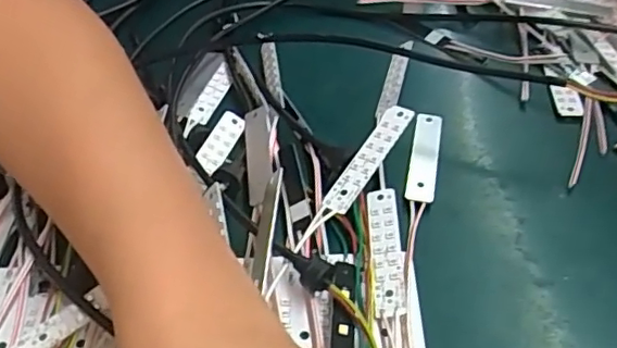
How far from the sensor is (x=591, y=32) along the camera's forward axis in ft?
1.095

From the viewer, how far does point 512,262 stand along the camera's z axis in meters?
0.253

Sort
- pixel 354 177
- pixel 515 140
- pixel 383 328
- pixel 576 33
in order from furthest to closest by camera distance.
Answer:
pixel 576 33
pixel 515 140
pixel 354 177
pixel 383 328

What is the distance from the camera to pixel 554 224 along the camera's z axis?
265 millimetres

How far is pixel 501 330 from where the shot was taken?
23.5 centimetres

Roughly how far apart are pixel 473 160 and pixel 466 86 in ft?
0.152

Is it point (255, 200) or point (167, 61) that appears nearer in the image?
point (255, 200)

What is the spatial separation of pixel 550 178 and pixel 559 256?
0.041 m

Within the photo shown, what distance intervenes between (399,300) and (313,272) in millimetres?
34

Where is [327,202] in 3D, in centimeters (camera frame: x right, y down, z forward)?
(0.8, 1.2, 26.5)

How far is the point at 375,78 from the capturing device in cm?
33.5

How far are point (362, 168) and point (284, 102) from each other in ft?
0.220

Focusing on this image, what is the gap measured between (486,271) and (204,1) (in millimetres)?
235

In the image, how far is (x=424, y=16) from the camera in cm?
36.5

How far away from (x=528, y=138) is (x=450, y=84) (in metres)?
0.049

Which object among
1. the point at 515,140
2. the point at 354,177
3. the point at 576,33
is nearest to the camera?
the point at 354,177

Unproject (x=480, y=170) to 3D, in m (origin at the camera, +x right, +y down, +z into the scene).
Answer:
(0.080, -0.002, 0.294)

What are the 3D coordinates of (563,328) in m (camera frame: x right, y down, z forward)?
(0.094, 0.057, 0.233)

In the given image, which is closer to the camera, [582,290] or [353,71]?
[582,290]

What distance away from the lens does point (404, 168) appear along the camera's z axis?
281 millimetres

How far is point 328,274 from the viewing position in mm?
239

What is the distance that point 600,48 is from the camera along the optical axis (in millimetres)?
331

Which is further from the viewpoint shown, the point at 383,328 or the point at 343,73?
the point at 343,73
